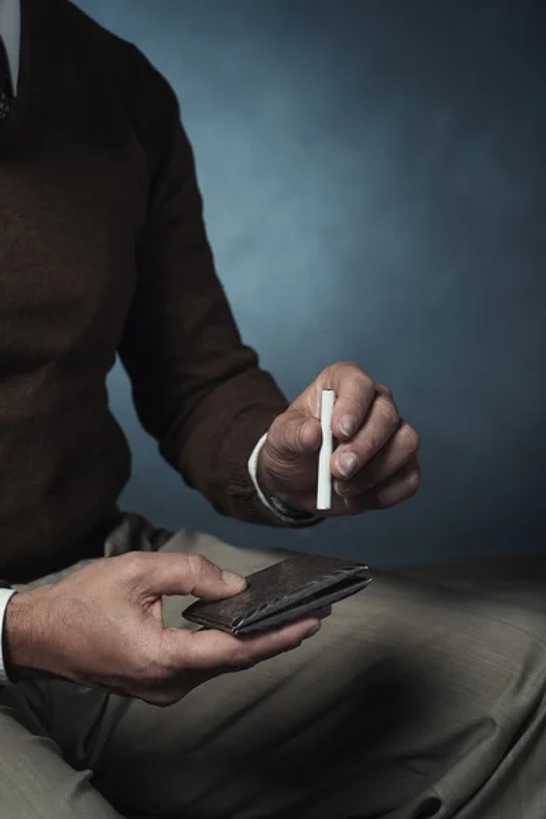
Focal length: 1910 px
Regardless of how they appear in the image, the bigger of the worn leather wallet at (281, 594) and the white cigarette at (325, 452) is the worn leather wallet.
